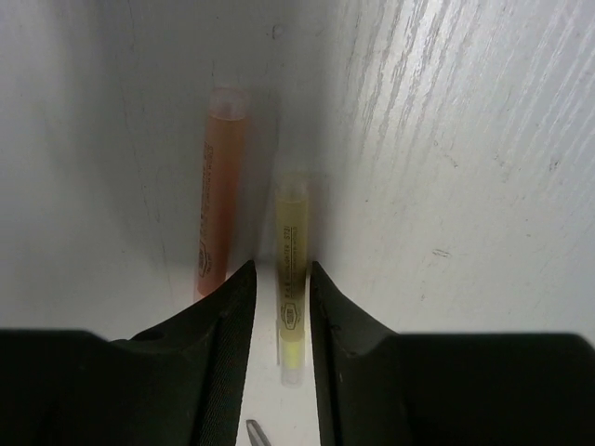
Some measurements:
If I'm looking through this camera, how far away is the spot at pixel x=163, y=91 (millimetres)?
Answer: Somewhere near 106 mm.
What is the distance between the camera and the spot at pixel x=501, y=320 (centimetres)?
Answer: Looks like 16.6 cm.
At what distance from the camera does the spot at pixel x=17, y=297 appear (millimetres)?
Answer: That's 166 mm.
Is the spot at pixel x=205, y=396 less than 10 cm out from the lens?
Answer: yes
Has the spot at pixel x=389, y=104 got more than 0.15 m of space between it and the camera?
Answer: no
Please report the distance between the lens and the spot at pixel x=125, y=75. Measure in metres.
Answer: Roughly 0.103 m from the viewpoint.
